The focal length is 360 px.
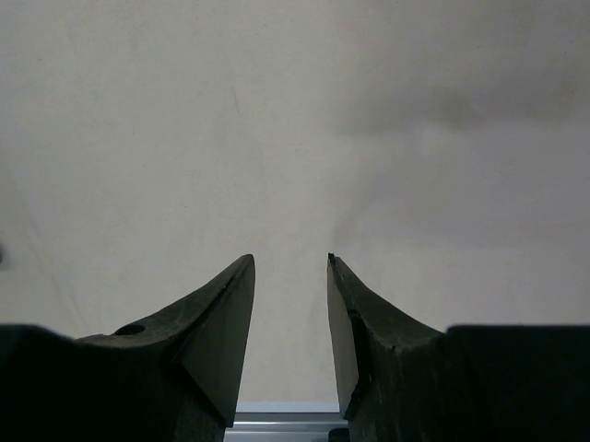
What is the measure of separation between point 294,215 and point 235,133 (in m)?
0.068

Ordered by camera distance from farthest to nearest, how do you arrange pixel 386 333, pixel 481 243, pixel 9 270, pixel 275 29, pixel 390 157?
pixel 9 270 > pixel 481 243 > pixel 390 157 > pixel 275 29 > pixel 386 333

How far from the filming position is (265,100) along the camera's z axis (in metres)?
0.218

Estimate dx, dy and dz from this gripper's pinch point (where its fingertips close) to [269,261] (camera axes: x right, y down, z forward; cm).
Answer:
(-2.0, 1.3, 12.6)

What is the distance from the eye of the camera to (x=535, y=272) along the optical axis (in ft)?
0.862

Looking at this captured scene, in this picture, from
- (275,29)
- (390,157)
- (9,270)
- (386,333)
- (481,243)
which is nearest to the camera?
(386,333)

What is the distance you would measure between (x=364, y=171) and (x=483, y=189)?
0.078 metres

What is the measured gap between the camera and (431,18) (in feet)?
0.625

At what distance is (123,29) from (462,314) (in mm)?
306

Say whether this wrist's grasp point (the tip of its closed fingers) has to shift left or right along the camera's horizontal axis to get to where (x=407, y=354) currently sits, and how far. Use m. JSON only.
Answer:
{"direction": "right", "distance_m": 0.018}

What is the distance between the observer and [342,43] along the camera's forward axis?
19.9 cm

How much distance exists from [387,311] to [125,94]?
0.211 m

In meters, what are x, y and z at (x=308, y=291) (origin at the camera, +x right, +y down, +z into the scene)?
(0.005, 0.057, 0.287)

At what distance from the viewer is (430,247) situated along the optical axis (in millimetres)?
259

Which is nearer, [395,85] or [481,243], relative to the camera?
[395,85]

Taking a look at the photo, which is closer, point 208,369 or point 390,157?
point 208,369

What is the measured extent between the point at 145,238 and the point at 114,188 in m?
0.043

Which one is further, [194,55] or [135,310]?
[135,310]

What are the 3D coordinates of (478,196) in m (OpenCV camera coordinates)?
(0.116, -0.015, 0.237)

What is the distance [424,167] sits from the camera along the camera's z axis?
23.0cm

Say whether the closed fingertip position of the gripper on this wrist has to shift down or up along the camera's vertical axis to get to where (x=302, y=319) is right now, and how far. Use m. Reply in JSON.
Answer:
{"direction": "down", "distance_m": 0.065}

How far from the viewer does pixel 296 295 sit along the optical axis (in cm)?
29.0

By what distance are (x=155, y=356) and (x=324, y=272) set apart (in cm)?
22.7

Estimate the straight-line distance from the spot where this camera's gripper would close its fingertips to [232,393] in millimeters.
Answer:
55

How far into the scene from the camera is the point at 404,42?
19.7 centimetres

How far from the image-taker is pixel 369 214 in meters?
0.250

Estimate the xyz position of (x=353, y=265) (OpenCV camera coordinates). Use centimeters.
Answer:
(3.8, 3.5, 27.2)
